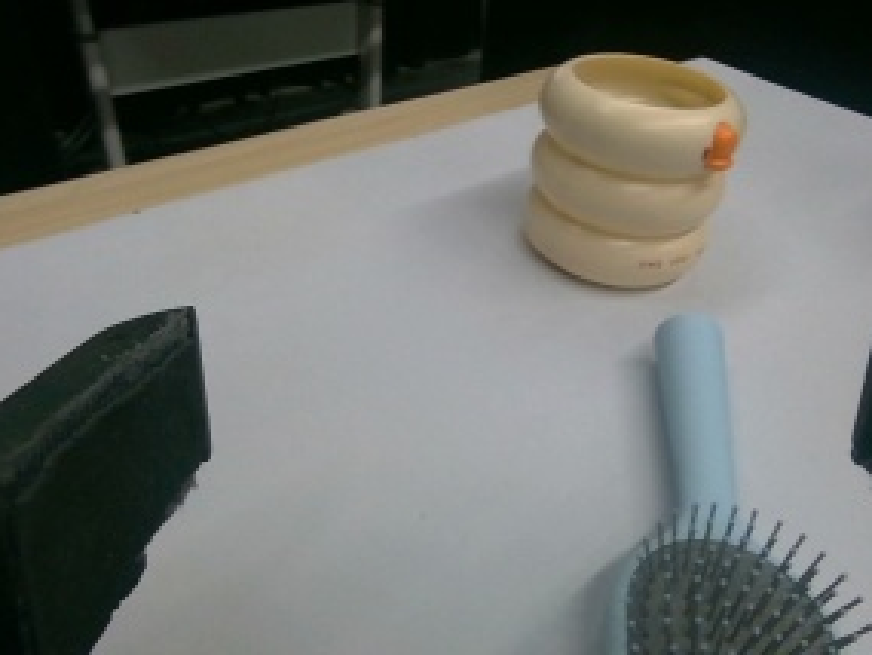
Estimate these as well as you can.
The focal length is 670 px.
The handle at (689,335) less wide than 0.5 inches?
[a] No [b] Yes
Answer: [a]
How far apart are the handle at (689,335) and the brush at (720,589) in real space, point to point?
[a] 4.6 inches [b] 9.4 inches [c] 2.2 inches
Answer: [a]
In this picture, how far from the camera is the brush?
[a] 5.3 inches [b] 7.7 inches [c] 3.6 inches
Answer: [b]
